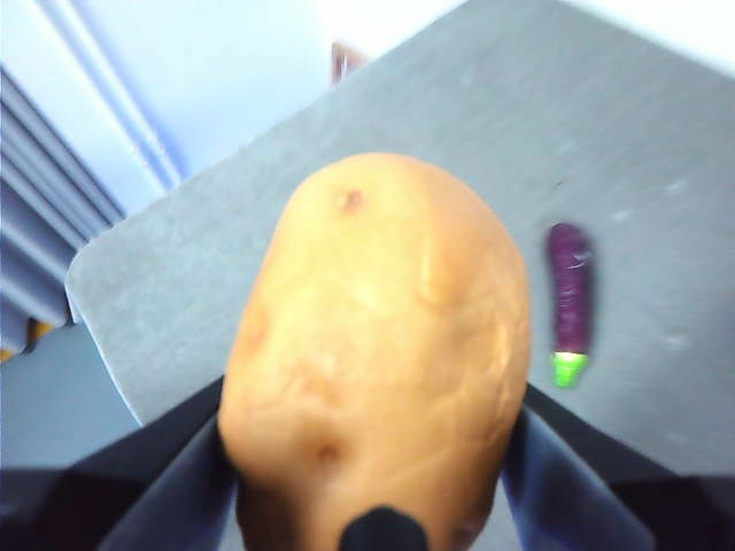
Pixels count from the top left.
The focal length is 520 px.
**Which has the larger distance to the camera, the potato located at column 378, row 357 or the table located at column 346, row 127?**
table

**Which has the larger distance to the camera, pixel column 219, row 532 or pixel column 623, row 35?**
pixel column 623, row 35

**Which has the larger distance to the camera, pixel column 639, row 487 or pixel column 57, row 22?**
pixel column 57, row 22

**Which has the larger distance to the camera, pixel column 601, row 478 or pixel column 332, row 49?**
pixel column 332, row 49

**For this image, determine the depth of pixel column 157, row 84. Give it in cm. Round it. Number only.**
112

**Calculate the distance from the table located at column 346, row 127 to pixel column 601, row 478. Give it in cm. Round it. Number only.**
64

